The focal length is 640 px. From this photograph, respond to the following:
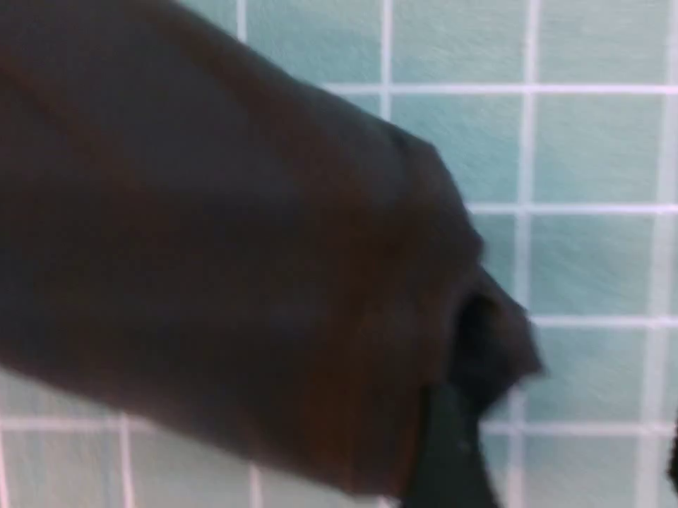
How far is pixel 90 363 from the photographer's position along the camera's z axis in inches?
9.27

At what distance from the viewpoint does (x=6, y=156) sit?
224 mm

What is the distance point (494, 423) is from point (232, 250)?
116mm

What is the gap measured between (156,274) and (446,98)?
4.68 inches

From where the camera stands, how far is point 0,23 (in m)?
0.217

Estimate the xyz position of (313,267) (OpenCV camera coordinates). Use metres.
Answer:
(-0.009, 0.005, 0.230)

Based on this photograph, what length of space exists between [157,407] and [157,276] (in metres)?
0.050

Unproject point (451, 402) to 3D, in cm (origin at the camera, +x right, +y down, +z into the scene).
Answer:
(1.8, 2.4, 10.3)

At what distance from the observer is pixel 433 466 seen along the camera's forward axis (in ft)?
0.281

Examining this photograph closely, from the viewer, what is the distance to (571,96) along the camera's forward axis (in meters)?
0.218

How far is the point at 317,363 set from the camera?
0.766 ft

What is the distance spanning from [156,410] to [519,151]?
0.161 m

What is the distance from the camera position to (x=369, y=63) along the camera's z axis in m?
0.217

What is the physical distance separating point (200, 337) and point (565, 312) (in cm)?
13.2

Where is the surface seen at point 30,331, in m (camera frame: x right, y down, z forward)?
(-0.112, 0.028, 0.233)

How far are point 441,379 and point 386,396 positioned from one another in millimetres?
21

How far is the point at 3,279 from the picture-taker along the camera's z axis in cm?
22.9

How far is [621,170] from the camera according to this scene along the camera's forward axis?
222 millimetres
